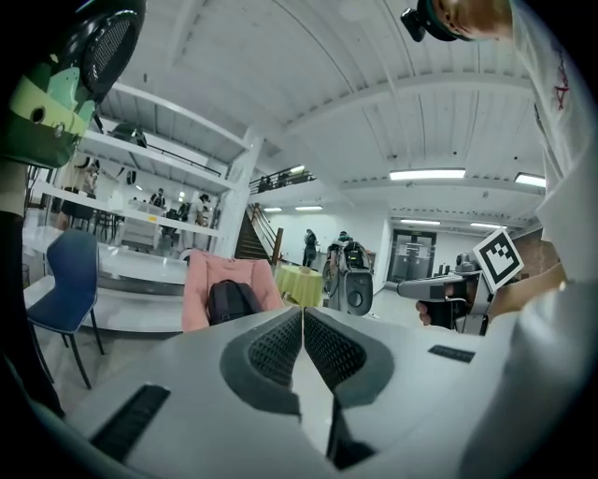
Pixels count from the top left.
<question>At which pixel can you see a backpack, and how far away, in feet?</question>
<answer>column 229, row 301, 2.3 feet</answer>
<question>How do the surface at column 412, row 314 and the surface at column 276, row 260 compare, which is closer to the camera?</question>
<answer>the surface at column 412, row 314</answer>
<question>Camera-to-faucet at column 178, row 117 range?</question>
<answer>can't see any faucet</answer>
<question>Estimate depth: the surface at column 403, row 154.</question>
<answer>6.1 feet</answer>
